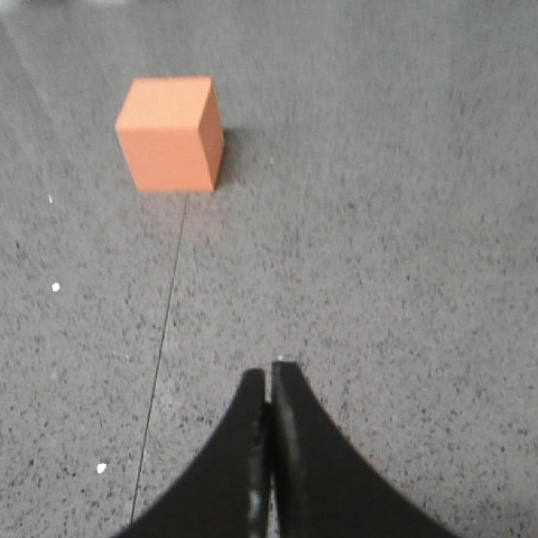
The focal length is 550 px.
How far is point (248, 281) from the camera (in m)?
0.366
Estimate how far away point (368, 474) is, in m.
0.074
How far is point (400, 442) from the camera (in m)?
0.291
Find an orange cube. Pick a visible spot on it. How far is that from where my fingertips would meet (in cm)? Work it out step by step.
Where the fingertips would meet: pixel (276, 407), depth ≈ 11.7 cm
Orange cube: pixel (169, 131), depth ≈ 38.3 cm
Ahead = object depth - fingertip depth = 38.3 - 11.7 = 26.6 cm
Right of the fingertips ≈ -6.7 cm
Down from the fingertips ≈ -11.8 cm
Total distance = √(ahead² + right² + down²) = √(26.6² + (-6.7)² + (-11.8)²) = 29.9 cm
